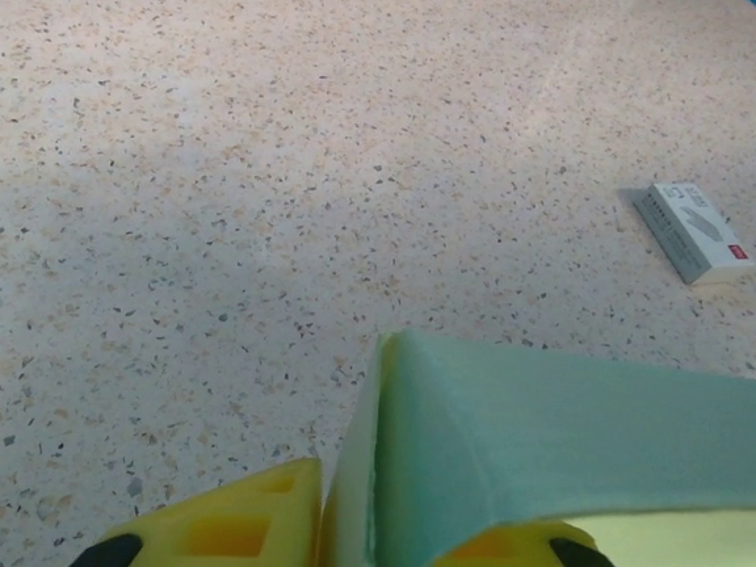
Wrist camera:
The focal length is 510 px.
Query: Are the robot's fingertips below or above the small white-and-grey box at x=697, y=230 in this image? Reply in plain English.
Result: In the image, the robot's fingertips are below the small white-and-grey box at x=697, y=230.
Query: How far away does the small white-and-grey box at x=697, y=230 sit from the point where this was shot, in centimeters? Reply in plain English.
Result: It's 25.0 centimetres away.
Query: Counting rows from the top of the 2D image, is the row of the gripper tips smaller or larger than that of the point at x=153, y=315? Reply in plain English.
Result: The row number is larger for the gripper tips.
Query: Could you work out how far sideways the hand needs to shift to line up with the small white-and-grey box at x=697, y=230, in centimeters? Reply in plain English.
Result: Estimate: 17.4 centimetres to the right.
